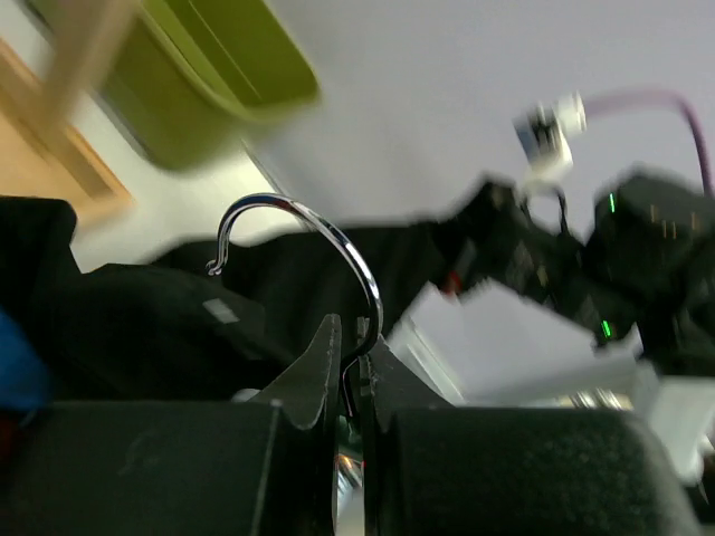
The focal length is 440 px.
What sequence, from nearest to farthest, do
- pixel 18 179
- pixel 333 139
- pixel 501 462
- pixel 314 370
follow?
pixel 501 462, pixel 314 370, pixel 18 179, pixel 333 139

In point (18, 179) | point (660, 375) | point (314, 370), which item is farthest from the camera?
point (18, 179)

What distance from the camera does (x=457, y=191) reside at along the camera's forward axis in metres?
0.695

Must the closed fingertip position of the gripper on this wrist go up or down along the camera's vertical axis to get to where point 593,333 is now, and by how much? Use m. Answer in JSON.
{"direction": "down", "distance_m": 0.025}

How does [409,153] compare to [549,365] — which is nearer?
[409,153]

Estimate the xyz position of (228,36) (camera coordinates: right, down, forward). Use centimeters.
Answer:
(-22.0, -39.8, 72.8)

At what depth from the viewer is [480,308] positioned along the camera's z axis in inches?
30.92

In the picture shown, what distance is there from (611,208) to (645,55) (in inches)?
15.09

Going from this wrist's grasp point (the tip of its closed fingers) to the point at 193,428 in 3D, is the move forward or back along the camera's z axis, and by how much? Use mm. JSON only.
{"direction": "back", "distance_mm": 116}

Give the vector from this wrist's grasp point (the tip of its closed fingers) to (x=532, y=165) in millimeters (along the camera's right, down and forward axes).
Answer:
(132, -99, 178)

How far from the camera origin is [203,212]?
63.0cm

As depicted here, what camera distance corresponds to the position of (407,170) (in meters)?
0.716

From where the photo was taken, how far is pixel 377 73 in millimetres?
666

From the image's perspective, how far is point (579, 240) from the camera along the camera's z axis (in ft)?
1.041

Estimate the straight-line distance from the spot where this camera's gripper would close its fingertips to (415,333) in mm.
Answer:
722

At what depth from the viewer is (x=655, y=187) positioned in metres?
0.269

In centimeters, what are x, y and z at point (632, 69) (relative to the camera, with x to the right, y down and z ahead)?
(33.7, -24.9, 52.9)

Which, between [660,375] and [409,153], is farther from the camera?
[409,153]

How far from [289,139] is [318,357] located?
0.743 meters

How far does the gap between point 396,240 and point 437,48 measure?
0.367 metres

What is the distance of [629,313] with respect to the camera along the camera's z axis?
29.8 centimetres

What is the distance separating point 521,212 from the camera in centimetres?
32.4

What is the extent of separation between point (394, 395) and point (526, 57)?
0.617 m

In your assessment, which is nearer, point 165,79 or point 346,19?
point 165,79

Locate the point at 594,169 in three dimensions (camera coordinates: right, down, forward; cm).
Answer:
(32.4, -14.2, 59.4)

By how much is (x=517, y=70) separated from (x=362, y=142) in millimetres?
260

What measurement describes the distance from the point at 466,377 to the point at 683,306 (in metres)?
0.611
